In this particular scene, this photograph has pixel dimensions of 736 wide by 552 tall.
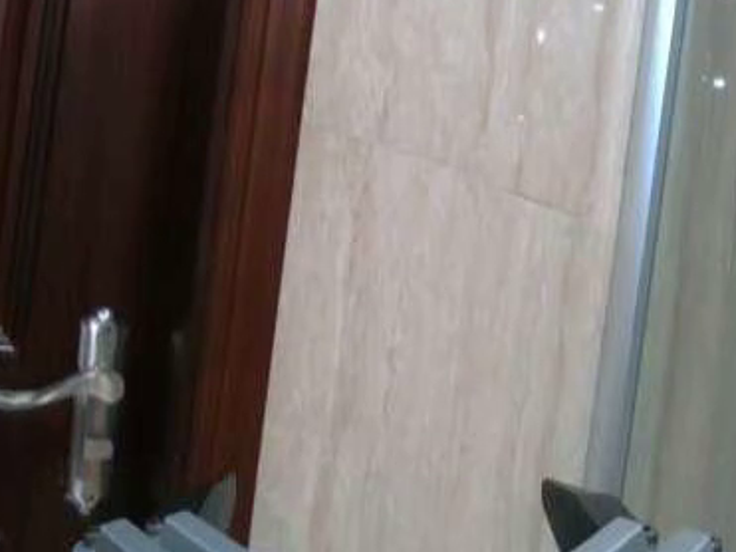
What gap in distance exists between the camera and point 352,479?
67.1 cm

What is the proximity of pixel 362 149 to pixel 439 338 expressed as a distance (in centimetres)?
18.1

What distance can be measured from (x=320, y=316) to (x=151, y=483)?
19.7 cm

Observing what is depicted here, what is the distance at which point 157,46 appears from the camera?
2.085ft

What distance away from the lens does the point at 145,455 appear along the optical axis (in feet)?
2.021

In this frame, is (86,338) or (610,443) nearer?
(86,338)

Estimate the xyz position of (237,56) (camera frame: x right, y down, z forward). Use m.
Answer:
(-0.117, -0.145, 0.576)

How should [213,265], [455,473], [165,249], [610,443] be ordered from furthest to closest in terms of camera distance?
1. [610,443]
2. [455,473]
3. [165,249]
4. [213,265]

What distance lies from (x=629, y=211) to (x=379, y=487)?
44.1 cm

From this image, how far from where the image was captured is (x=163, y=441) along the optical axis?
1.957 feet

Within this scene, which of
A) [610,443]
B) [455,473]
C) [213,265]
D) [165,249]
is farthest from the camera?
[610,443]

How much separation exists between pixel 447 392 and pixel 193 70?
0.370 meters

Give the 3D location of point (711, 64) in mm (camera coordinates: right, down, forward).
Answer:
(440, -204, 851)

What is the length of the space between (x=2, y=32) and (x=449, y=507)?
573mm

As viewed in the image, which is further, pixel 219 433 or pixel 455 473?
pixel 455 473

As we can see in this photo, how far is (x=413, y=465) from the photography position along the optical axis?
0.713 metres

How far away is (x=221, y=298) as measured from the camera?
1.866ft

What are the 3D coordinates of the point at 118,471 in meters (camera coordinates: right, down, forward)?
(-0.245, 0.143, 0.630)

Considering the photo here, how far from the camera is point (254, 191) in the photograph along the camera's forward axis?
0.577 m

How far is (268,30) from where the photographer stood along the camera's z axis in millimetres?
580

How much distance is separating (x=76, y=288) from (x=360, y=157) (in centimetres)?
28.7

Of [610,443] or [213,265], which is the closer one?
[213,265]

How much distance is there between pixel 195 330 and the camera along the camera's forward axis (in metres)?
0.575
